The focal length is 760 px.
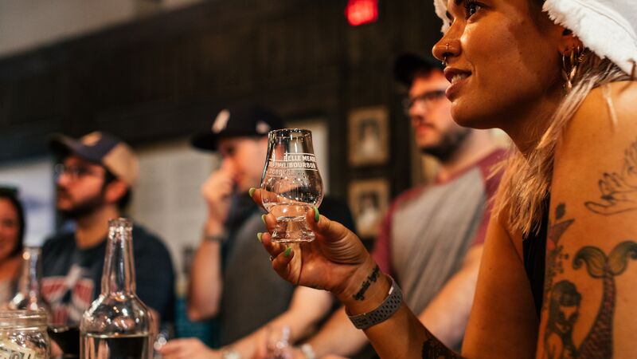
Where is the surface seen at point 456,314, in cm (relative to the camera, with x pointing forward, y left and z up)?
(206, -38, -37)

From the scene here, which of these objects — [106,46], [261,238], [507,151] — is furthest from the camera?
[106,46]

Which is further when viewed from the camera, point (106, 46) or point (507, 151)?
point (106, 46)

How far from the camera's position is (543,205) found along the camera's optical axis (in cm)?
122

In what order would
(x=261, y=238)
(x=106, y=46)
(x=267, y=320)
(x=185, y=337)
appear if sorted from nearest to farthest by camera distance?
1. (x=261, y=238)
2. (x=267, y=320)
3. (x=185, y=337)
4. (x=106, y=46)

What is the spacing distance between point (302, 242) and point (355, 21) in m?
3.22

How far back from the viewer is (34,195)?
6035mm

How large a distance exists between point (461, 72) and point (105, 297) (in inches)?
29.1

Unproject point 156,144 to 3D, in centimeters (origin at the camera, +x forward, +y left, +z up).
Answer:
(538, 115, 25)

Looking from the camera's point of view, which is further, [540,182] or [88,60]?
[88,60]

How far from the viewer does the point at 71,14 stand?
592 cm

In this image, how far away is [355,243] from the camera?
1248 mm

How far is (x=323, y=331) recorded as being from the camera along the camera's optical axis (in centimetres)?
220

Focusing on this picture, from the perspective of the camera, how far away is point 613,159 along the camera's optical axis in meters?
0.96

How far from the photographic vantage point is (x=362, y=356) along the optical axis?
2146 millimetres

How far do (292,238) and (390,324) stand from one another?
10.5 inches

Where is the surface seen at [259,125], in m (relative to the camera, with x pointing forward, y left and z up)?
(2.86, 0.22, 0.20)

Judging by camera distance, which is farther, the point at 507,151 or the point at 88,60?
the point at 88,60

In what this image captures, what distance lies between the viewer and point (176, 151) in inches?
207

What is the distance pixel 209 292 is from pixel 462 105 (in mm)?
1894

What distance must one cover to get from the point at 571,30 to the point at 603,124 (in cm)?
21

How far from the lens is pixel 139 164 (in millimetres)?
5461

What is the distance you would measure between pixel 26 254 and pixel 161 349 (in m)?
0.43
